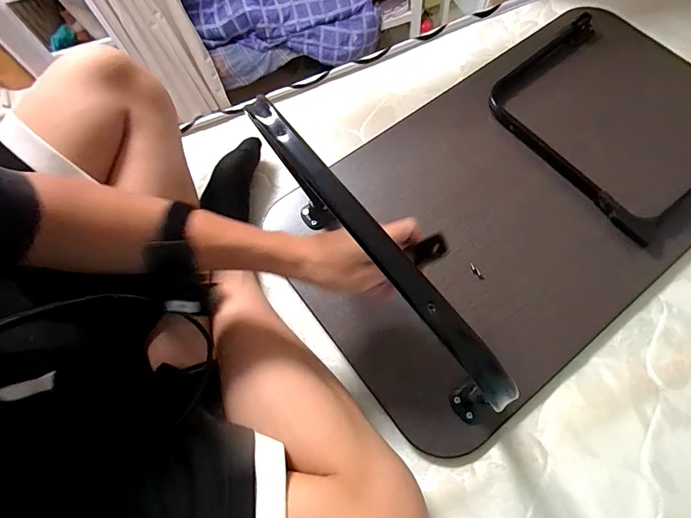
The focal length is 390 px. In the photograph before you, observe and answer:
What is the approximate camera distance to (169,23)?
6.087ft

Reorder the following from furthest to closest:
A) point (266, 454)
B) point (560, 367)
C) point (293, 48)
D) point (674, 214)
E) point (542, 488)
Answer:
1. point (293, 48)
2. point (674, 214)
3. point (560, 367)
4. point (542, 488)
5. point (266, 454)

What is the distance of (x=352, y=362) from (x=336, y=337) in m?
0.036

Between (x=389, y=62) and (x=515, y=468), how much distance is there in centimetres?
60.5

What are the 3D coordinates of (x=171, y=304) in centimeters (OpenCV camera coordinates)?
(-15.8, 4.3, 37.6)

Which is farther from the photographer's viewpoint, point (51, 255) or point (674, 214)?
point (674, 214)

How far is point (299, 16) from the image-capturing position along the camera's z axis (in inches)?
83.80

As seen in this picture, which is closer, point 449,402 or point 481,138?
point 449,402

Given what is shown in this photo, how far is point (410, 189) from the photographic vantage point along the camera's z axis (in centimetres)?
53.1

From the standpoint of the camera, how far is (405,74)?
2.032ft

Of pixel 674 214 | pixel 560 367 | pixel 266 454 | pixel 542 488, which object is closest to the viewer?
pixel 266 454

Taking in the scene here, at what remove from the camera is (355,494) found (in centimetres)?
30.6

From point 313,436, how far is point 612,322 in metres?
0.368

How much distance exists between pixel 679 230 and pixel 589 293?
0.497ft

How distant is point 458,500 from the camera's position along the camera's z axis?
0.388 metres

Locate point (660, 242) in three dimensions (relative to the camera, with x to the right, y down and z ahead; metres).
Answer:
(0.404, -0.021, 0.463)

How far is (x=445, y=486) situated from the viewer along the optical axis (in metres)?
0.396

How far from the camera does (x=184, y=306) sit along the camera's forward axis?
0.380 meters

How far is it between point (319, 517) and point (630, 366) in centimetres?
37.6

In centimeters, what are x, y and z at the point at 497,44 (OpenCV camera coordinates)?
(25.6, -35.7, 62.9)

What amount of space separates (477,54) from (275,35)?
5.933ft

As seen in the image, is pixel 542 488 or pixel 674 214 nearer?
pixel 542 488

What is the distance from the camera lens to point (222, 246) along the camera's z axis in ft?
1.155
